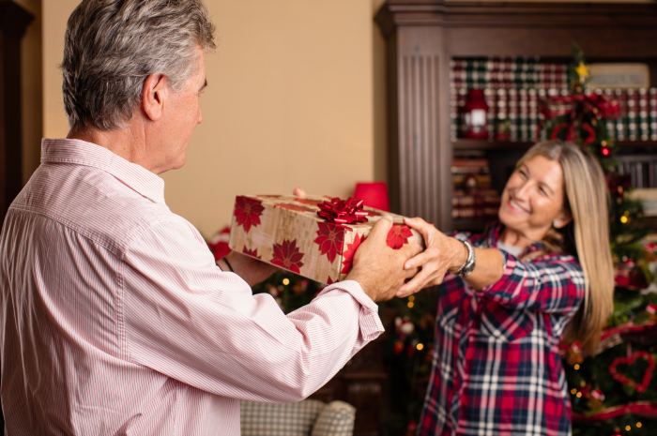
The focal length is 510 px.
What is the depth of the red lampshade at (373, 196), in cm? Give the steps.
Edges: (353, 196), (388, 196)
Actual span ≈ 19.3 cm
Span in the image = 388 - 353 = 35 px
Depth = focal length · actual span / span in the image = 510 · 19.3 / 35 = 281.2 cm
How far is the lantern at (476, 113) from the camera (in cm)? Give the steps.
Edges: (474, 88), (473, 138)
Actual span ≈ 29.5 cm
Span in the image = √((474 - 473)² + (138 - 88)²) = 50 px
Depth = focal length · actual span / span in the image = 510 · 29.5 / 50 = 300.9 cm
